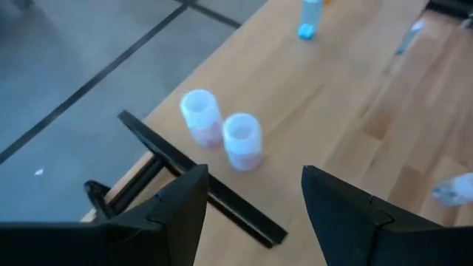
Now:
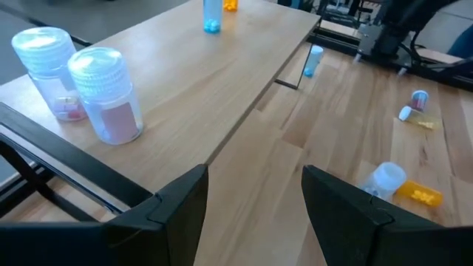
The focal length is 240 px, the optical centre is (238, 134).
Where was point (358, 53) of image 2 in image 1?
[468, 18]
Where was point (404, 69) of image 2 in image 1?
out of view
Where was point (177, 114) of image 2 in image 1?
[284, 141]
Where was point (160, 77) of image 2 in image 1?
[266, 100]
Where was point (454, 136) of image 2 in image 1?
out of view
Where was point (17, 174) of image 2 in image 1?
[150, 154]
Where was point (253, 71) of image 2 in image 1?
[349, 90]
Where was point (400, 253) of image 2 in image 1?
on the gripper
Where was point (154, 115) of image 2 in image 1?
[267, 142]
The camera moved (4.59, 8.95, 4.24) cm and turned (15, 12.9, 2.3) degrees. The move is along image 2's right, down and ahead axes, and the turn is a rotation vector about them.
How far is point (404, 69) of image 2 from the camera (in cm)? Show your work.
Match in image 1: out of view, so can't triangulate
Depth by eye: about 56.2 cm
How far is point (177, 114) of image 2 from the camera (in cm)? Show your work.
Match in image 1: (284, 141)
Lens distortion: small
Without the rotation = (284, 141) rotated by (-15, -12.9, -2.3) degrees = (231, 205)
Parallax in y = 205 - 114 = 91 px
Pixels from centre = 205 - 134 = 71 px
Depth = (focal length * move down - pixels from centre * move ahead) / parallax = (240 * 8.95 - 71 * 4.24) / 91 = (2148 - 301.04) / 91 = 1846.96 / 91 = 20.3 cm
